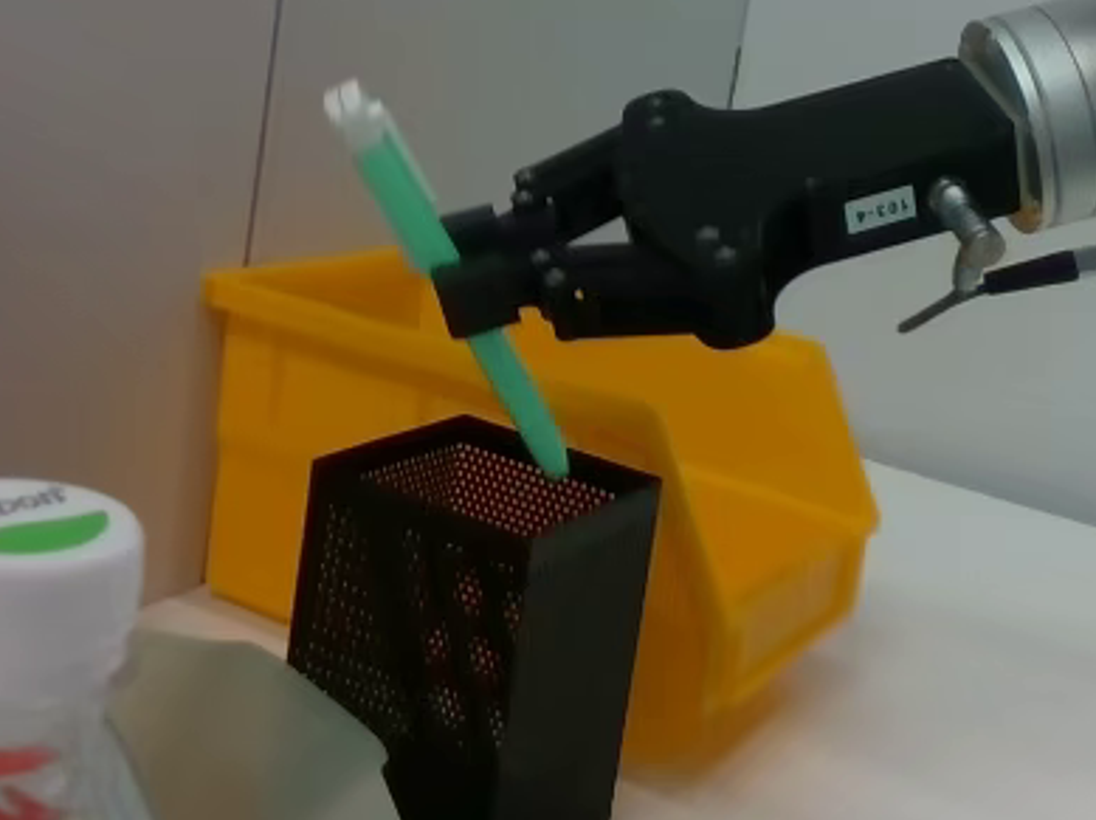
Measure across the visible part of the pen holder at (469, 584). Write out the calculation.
Physical size ≈ 9.5 cm
Edges: (296, 602), (633, 652)
Apparent size = √((633 - 296)² + (652 - 602)²) = 341 px
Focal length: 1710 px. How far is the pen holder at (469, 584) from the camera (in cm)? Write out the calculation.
Depth = focal length · physical size / apparent size = 1710 · 9.5 / 341 = 47.6 cm
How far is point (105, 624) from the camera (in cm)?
21.1
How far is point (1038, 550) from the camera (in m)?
0.837
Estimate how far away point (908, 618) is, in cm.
72.1
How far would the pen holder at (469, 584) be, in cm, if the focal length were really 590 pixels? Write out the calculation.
Depth = focal length · physical size / apparent size = 590 · 9.5 / 341 = 16.4 cm
